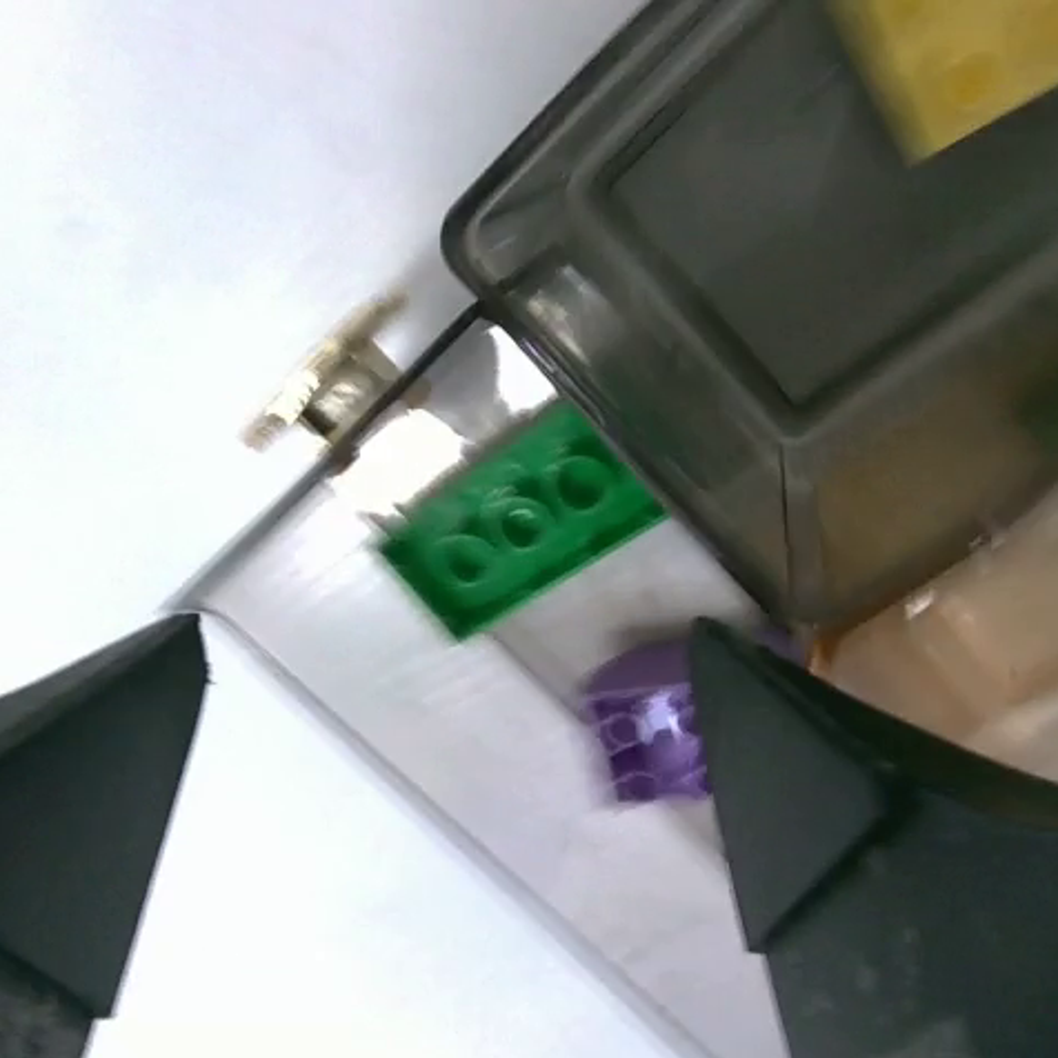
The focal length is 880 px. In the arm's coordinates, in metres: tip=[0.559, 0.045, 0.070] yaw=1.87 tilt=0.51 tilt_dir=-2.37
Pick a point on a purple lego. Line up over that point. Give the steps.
Purple lego: pixel (639, 701)
Spot straight below the gripper: (515, 513)
Offset right in the picture ≈ 0.031 m
Offset up in the picture ≈ -0.034 m
Picture right, in the arm's axes = (cos(yaw), sin(yaw)) = (cos(1.87), sin(1.87)) = (-0.295, 0.956)
Picture up, in the arm's axes = (-sin(yaw), cos(yaw)) = (-0.956, -0.295)
Move = offset right × picture right + offset up × picture up = 0.031 × (-0.295, 0.956) + (-0.034) × (-0.956, -0.295) = (0.023, 0.040) m
Goal = tip + move = (0.559, 0.045) + (0.023, 0.040) = (0.582, 0.085) m
Distance to move = √(0.023² + 0.040²) = 0.046 m
Lined up before the move (within 0.02 m)? 0.046 ≥ 0.02, so no
